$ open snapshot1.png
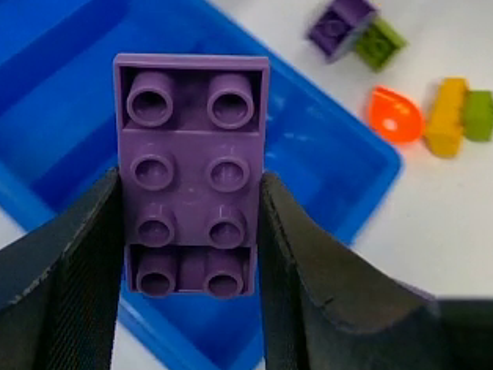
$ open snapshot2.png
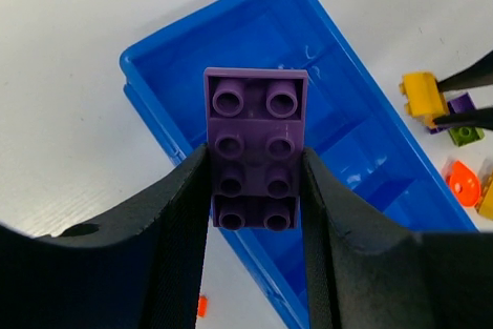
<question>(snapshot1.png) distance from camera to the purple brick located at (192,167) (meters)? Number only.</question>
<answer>0.138</answer>
